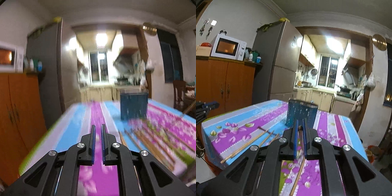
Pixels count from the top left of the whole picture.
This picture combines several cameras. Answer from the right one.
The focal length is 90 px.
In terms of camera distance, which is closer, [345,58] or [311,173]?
[311,173]

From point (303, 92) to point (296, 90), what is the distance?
44.0cm

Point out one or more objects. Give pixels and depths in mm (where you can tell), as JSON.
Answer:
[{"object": "dark blue utensil holder", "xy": [301, 113], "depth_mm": 424}, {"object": "orange wooden cabinet", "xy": [223, 84], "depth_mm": 730}, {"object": "wooden chopstick", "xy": [298, 173], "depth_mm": 194}, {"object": "flowered tablecloth", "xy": [269, 116], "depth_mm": 555}, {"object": "grey fridge", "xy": [277, 63], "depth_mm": 1077}, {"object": "microwave", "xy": [228, 47]}]

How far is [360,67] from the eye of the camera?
1.74 m

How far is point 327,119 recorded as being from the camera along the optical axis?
0.64 meters

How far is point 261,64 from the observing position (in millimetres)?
1101

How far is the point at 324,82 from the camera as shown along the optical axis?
3655mm

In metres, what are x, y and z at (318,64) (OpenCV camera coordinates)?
(0.985, -1.384, 3.571)

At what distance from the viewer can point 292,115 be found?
0.45 m

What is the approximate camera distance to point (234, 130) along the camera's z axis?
1.087ft

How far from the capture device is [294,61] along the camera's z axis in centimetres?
141.2

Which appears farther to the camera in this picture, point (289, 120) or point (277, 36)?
point (277, 36)

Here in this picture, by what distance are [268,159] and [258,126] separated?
40.9cm

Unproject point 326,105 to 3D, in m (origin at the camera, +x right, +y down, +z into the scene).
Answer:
(1.166, 0.255, 3.167)

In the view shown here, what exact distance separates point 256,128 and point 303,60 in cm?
284.8

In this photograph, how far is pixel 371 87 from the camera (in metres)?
1.13

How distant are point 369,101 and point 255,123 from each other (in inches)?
63.79

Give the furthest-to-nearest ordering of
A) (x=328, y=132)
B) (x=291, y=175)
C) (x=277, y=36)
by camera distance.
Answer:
(x=277, y=36) > (x=328, y=132) > (x=291, y=175)
